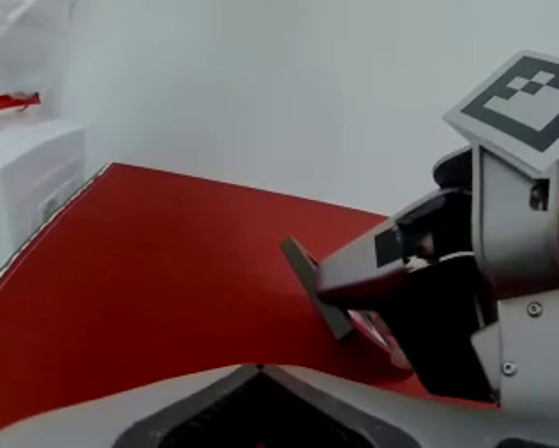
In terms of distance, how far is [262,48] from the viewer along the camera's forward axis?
51.1 cm

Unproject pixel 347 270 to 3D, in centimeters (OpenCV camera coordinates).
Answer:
(3.9, 2.6, 14.9)

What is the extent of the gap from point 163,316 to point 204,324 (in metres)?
0.039

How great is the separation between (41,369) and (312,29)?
0.698m

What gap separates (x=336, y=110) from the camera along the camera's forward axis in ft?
2.013

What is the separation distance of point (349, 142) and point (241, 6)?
15.66 inches

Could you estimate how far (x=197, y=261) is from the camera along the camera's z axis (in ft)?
1.044

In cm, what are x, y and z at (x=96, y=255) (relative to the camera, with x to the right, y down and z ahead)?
(-20.7, 3.5, 26.1)

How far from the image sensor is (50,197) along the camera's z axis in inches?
13.47

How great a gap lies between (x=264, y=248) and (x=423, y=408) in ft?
1.103

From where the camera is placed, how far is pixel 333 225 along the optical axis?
572mm

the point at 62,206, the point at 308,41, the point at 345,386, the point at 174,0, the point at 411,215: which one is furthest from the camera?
the point at 308,41

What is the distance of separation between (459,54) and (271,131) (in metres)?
0.590

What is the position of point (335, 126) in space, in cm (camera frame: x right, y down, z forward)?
(13.7, -23.7, 63.1)

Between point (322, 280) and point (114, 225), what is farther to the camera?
point (114, 225)

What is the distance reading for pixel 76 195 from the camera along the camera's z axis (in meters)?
0.358

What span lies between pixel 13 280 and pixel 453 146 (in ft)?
3.340

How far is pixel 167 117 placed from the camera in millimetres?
523

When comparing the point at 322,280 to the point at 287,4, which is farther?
the point at 287,4

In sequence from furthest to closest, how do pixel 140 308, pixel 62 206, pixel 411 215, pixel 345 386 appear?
pixel 62 206
pixel 140 308
pixel 411 215
pixel 345 386

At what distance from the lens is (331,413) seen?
69 mm

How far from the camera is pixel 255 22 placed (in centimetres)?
48.2

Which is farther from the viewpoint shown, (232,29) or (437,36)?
(437,36)
